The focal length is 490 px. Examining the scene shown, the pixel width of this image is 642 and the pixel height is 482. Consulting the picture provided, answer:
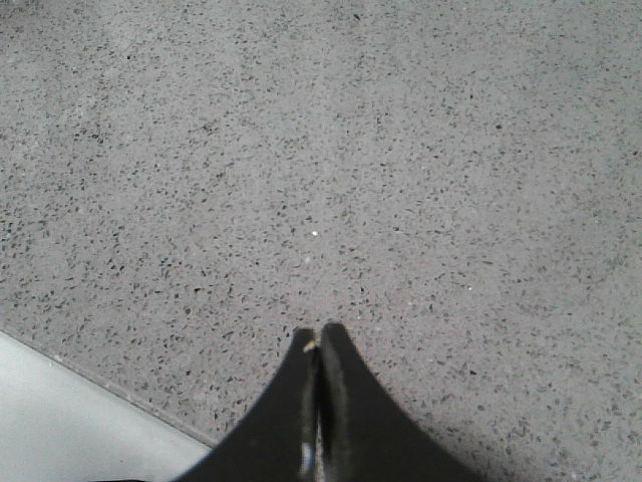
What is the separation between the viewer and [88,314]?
23.3 cm

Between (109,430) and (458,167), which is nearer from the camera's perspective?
(109,430)

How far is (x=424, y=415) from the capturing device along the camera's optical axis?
0.21 meters

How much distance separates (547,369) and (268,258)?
0.14 meters

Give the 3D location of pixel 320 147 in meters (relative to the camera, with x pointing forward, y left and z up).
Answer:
(0.282, -0.002, 0.047)

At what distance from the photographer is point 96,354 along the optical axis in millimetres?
223

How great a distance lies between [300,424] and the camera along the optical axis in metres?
0.07

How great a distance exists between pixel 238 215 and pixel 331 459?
0.18 metres

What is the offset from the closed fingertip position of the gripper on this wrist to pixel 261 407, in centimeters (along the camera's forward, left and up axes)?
(-3.7, 1.2, 0.3)

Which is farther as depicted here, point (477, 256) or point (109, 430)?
point (477, 256)

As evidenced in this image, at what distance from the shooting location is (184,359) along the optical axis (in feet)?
0.73

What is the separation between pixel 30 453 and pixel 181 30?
26.2 cm

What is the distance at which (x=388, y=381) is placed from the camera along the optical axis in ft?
0.71

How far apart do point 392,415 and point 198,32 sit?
31.7cm

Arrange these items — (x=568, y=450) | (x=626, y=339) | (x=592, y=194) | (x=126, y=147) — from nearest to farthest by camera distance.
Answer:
(x=568, y=450)
(x=626, y=339)
(x=592, y=194)
(x=126, y=147)

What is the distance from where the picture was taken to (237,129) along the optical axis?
29.0cm

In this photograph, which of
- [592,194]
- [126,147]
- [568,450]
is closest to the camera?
[568,450]

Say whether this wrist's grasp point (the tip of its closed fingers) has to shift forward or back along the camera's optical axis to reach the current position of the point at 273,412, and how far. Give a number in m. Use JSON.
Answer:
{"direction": "back", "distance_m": 0.039}

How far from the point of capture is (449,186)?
26.7cm

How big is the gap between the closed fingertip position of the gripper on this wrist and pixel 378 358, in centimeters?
10.9

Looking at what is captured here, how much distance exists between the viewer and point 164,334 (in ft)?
0.75

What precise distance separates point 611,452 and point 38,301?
259mm

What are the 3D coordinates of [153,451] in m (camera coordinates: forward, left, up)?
(0.205, 0.067, -0.091)

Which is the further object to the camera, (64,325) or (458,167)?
(458,167)

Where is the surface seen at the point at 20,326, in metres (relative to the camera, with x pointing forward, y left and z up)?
(0.231, 0.138, -0.045)

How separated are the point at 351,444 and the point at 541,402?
0.17 metres

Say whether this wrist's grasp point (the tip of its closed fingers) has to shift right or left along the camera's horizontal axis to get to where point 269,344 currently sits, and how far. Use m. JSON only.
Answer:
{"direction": "left", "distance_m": 0.025}
